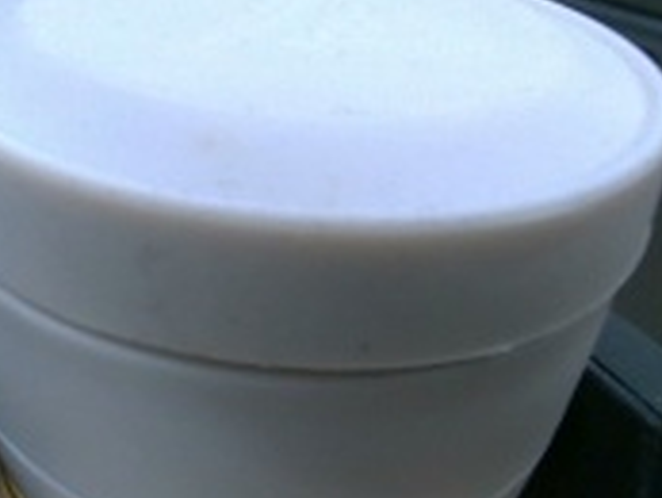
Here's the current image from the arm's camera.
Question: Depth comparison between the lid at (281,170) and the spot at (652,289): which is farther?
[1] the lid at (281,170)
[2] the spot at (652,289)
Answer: 2

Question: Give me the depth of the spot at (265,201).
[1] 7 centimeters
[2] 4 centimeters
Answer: 2

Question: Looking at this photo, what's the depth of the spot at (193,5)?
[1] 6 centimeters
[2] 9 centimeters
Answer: 1

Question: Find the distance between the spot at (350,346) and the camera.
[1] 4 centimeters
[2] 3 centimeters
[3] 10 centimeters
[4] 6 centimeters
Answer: 1

